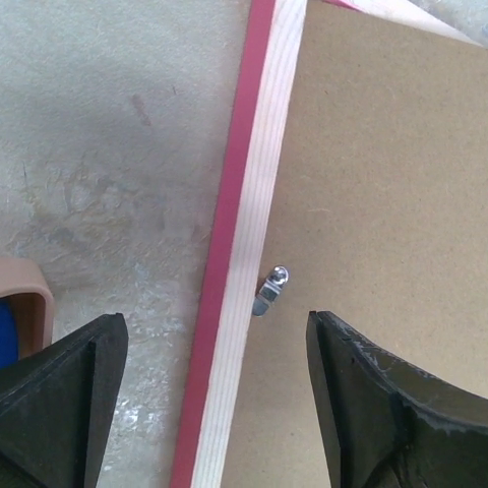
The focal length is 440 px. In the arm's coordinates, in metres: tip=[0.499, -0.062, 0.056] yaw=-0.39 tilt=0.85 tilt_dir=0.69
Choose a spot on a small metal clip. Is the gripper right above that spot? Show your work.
Small metal clip: at (277, 279)
Spot straight below the gripper: (176, 298)
Gap right in the image ≈ 0.041 m
Gap up in the image ≈ 0.007 m
Image right, in the arm's axes = (cos(yaw), sin(yaw)) = (cos(-0.39), sin(-0.39)) = (0.925, -0.380)
Image up, in the arm's axes = (-sin(yaw), cos(yaw)) = (0.380, 0.925)
Move = gap right × image right + gap up × image up = 0.041 × (0.925, -0.380) + 0.007 × (0.380, 0.925) = (0.041, -0.009) m
Target = tip + move = (0.499, -0.062) + (0.041, -0.009) = (0.540, -0.071) m
Length of the move = √(0.041² + (-0.009)²) = 0.042 m
Lined up (within 0.02 m)? 0.042 ≥ 0.02, so no
